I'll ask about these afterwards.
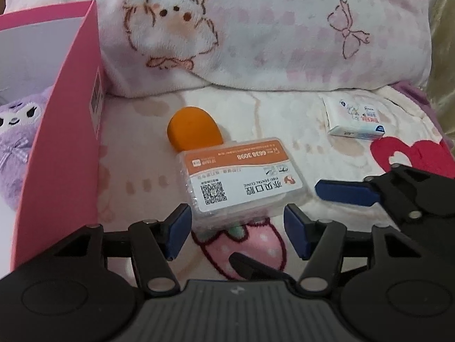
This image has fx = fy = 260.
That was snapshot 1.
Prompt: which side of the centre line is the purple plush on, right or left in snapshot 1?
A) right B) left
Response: B) left

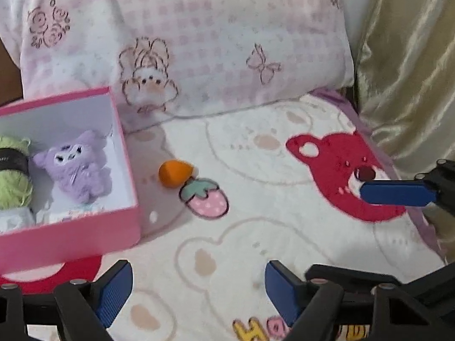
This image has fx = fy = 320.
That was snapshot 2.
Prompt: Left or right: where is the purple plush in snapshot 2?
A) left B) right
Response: A) left

